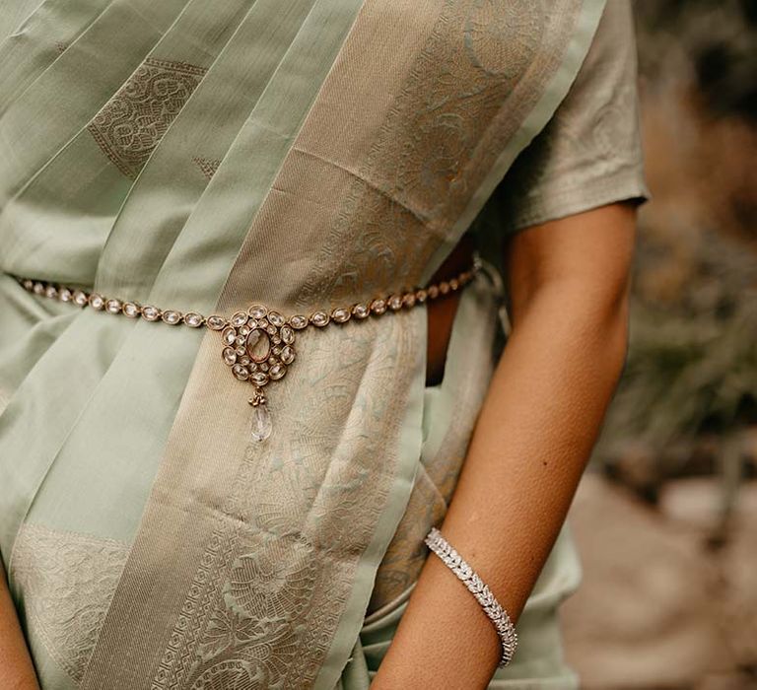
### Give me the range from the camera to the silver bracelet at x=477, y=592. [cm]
Maybe 67.3 cm.

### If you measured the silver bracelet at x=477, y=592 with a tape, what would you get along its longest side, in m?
0.070 m, roughly.

